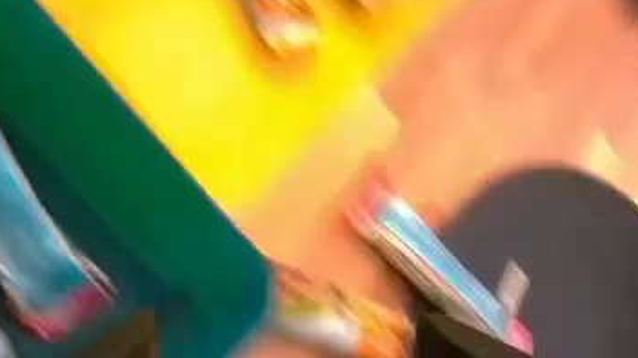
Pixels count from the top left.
Prompt: What's the camera depth reading for the spot at <251, 51>? Use m. Round it.
Response: 0.33 m

Prompt: The spot at <511, 351> or the spot at <44, 217>, farther from camera?
Response: The spot at <44, 217>

Prompt: The spot at <117, 235>: more than 0.38 m from the lens or not? (Y/N)
Response: N

Prompt: how far away is the spot at <8, 215> from the camera in this shot
Use m. Round it.
Response: 0.20 m

